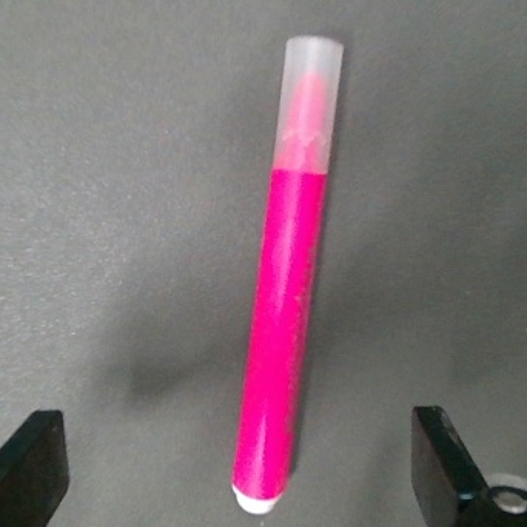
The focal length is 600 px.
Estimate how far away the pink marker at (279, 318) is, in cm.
17.1
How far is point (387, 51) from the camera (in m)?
0.171
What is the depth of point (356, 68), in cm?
17.1
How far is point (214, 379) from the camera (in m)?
0.177
